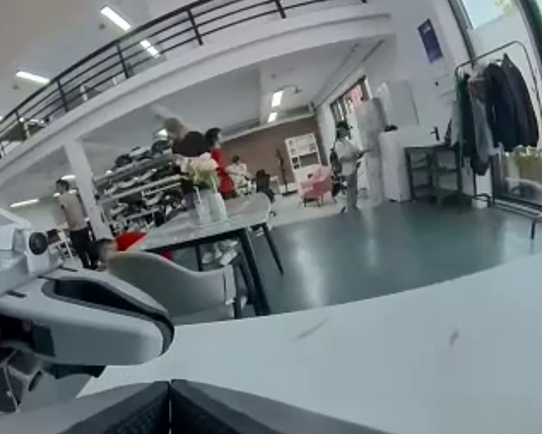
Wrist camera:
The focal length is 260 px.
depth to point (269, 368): 225 millimeters
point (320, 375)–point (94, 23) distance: 6792 millimeters
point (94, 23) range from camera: 4077 millimeters
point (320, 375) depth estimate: 209 millimeters
